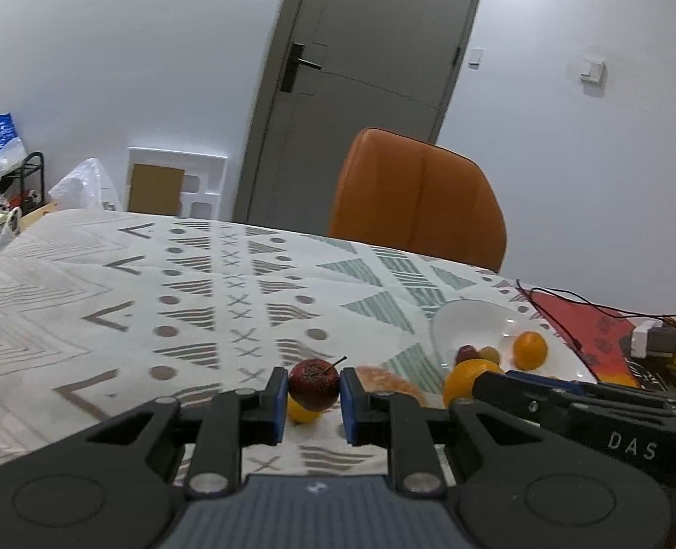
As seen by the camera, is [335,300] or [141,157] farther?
[141,157]

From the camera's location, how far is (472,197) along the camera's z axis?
0.83 meters

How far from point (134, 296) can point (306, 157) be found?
1451 mm

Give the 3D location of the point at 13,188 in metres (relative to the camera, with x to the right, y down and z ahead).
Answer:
(-1.492, -0.427, 1.152)

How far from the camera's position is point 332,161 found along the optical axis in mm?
1662

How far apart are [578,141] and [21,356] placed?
1.33m

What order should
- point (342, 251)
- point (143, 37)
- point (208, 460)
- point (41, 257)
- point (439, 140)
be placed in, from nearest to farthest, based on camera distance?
point (208, 460), point (41, 257), point (342, 251), point (143, 37), point (439, 140)

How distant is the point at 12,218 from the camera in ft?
3.37

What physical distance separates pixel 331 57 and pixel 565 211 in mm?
1141

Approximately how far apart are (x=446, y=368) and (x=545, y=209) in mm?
1046

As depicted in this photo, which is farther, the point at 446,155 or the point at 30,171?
the point at 30,171

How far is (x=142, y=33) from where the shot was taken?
44.69 inches

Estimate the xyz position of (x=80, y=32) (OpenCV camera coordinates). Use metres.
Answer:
(-1.103, -1.092, 1.024)

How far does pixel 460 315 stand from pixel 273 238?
248 millimetres

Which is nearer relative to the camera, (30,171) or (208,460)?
(208,460)

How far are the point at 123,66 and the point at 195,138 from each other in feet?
1.63

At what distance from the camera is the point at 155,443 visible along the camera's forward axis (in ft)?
0.22

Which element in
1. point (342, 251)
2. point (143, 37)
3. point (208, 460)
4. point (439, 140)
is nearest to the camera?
point (208, 460)

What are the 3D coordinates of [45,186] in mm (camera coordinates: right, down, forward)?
(-1402, -448, 1306)

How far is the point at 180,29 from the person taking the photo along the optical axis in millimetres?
1179

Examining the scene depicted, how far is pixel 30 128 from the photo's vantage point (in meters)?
1.15

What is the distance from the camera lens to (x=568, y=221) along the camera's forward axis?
96.6 centimetres

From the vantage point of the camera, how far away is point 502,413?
8.7 cm
